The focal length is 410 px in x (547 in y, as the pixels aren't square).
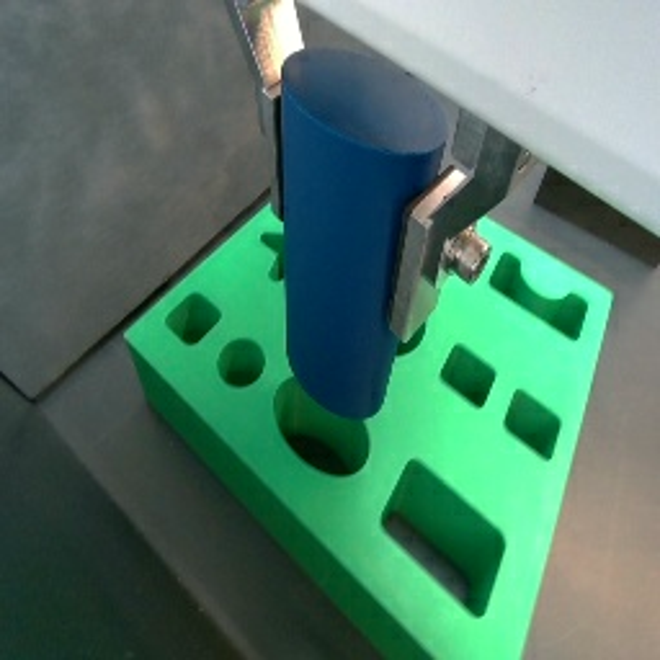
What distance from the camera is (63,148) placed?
27.5 centimetres

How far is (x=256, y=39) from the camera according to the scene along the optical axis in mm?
124

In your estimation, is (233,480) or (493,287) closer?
(233,480)

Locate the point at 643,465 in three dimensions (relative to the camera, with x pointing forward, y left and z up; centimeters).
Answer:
(27.1, -21.8, -6.7)

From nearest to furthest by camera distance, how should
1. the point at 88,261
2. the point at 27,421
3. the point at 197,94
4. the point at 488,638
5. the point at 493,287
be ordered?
the point at 488,638
the point at 27,421
the point at 88,261
the point at 493,287
the point at 197,94

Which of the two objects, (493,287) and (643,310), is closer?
(493,287)

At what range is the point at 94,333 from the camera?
11.11 inches

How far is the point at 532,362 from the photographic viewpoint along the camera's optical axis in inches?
9.58

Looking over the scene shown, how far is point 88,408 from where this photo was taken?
263mm

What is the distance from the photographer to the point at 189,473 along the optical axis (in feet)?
0.807

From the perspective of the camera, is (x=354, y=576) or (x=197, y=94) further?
(x=197, y=94)

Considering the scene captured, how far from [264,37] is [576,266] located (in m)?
0.356

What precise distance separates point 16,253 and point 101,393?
84 mm

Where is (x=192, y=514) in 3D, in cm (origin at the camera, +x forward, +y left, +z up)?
(23.3, 7.5, -7.9)

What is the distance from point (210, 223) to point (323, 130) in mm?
257

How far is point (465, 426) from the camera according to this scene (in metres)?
0.217

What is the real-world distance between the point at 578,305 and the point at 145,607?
0.302 metres

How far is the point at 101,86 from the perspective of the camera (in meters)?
0.293

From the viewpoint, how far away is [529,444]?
9.61 inches

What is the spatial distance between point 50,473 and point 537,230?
427mm

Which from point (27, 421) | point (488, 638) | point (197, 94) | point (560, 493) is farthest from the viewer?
point (197, 94)

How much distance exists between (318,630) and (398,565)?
0.059 metres

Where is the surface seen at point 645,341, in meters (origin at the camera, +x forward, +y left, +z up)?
(0.330, -0.267, -0.005)
